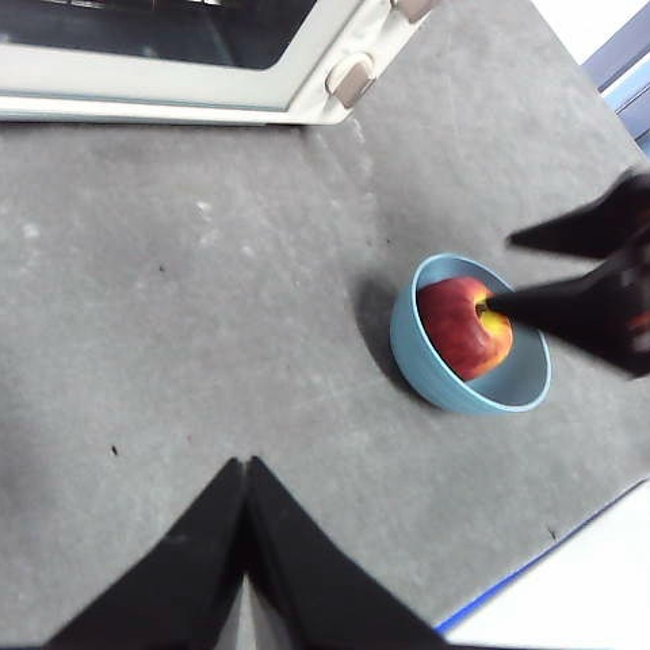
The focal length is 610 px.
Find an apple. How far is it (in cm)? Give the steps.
Location: (471, 337)
Endpoints: (439, 282), (492, 368)
Span in the image = sqrt((492 - 439)^2 + (368 - 282)^2) = 101 px
True span: about 7.0 cm
Distance = focal length * true span / span in the image = 610 * 7.0 / 101 = 42.3 cm
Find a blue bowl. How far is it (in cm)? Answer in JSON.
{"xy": [513, 386], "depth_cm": 44.7}
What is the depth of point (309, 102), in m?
0.473
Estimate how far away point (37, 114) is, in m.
0.377
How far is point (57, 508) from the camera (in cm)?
29.4
